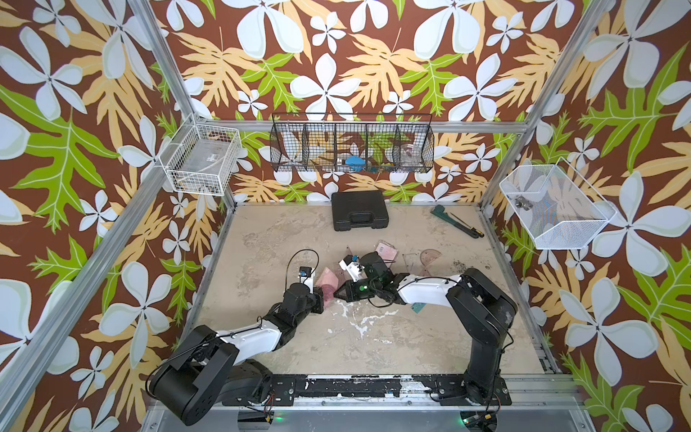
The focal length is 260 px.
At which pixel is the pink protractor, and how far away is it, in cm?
(427, 256), 105.3 cm
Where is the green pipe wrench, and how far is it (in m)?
(438, 210), 1.195 m
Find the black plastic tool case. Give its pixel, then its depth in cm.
(350, 208), 117.1 cm
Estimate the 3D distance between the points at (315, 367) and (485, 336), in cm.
51.9
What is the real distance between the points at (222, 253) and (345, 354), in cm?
62.1
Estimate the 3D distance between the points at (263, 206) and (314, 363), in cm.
75.0
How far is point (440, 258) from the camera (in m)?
1.051
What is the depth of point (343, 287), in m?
0.864
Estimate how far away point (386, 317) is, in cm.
89.9
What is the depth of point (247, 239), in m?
1.108
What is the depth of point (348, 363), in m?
0.811
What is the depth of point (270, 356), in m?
0.818
